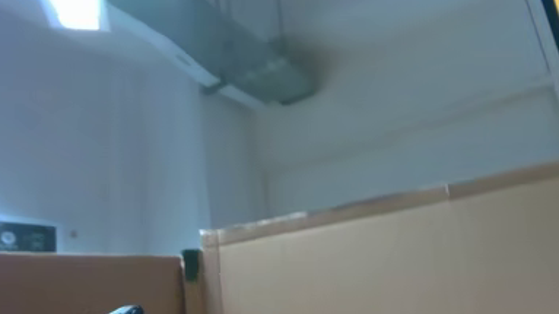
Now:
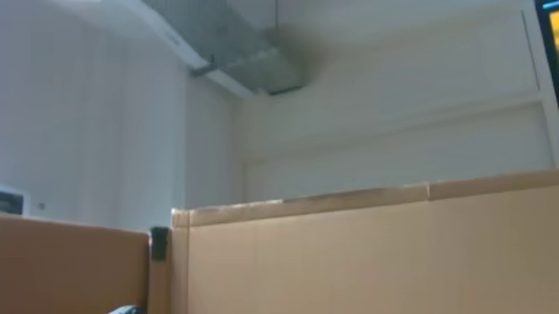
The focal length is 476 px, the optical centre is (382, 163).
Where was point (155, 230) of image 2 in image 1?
[186, 252]
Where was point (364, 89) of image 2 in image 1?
[374, 90]
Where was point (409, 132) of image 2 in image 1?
[423, 128]
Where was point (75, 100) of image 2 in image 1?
[95, 129]
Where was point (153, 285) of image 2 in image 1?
[189, 306]
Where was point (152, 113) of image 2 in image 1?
[170, 134]
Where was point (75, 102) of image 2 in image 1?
[95, 132]
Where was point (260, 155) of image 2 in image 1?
[278, 165]
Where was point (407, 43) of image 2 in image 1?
[413, 39]
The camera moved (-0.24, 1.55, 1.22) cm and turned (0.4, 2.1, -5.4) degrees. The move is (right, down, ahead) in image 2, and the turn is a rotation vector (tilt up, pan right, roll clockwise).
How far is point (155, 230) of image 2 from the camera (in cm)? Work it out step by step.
In image 1: (186, 252)
Lens distortion: small
With the camera's turn undone = (186, 252) rotated by (-0.4, -2.1, 5.4) degrees = (157, 237)
Parallax in y = 237 - 230 = 7 px, too small to triangulate
Depth by eye ≈ 92.8 cm
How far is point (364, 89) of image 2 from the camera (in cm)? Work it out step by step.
In image 1: (374, 90)
Lens distortion: small
With the camera's turn undone = (374, 90) rotated by (-0.4, -2.1, 5.4) degrees = (363, 92)
Parallax in y = 92 - 89 = 3 px, too small to triangulate
Depth by eye ≈ 323.4 cm
